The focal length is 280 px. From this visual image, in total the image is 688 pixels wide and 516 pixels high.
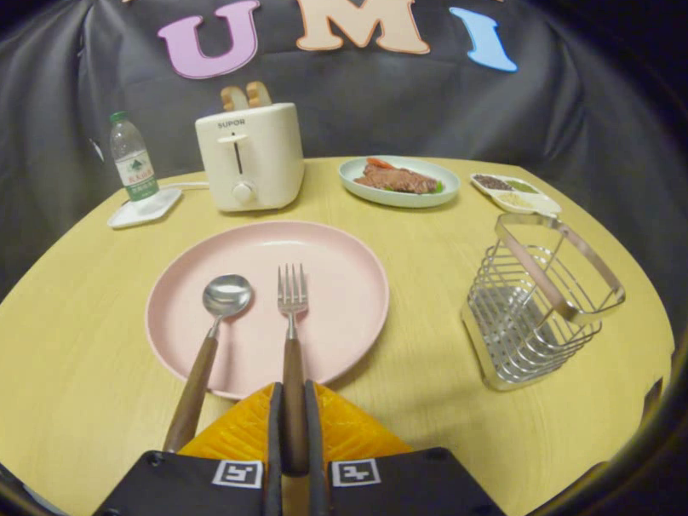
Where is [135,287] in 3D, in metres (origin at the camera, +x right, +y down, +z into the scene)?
(-0.236, 0.035, 0.253)

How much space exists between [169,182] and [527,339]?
753 millimetres

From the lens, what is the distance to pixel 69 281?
0.254m

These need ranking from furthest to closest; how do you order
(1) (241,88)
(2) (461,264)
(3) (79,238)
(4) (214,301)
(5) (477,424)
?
(1) (241,88), (3) (79,238), (2) (461,264), (4) (214,301), (5) (477,424)

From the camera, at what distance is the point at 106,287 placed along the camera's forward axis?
25.1 cm

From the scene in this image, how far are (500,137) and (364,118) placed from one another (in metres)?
0.398

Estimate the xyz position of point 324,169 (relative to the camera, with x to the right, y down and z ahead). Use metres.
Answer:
(-0.035, -0.214, 0.562)

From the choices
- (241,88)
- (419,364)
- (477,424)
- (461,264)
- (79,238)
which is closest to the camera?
(477,424)

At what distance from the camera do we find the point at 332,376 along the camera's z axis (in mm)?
153

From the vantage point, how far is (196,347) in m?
0.185

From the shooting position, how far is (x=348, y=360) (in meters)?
0.169

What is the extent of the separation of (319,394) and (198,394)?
67 mm

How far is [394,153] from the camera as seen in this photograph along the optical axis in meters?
0.713

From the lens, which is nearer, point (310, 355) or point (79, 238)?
point (310, 355)

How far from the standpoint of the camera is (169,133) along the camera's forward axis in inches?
23.86

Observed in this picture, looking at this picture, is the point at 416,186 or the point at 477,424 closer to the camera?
the point at 477,424

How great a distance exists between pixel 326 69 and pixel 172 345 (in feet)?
2.413

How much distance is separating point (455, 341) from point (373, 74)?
2.316 ft

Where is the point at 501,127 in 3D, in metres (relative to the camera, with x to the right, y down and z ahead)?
(0.467, -0.430, 0.618)

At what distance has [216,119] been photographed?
0.291 meters

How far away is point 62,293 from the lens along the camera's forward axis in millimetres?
233

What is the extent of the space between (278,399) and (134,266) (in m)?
0.306

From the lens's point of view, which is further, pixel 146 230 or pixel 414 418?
pixel 146 230
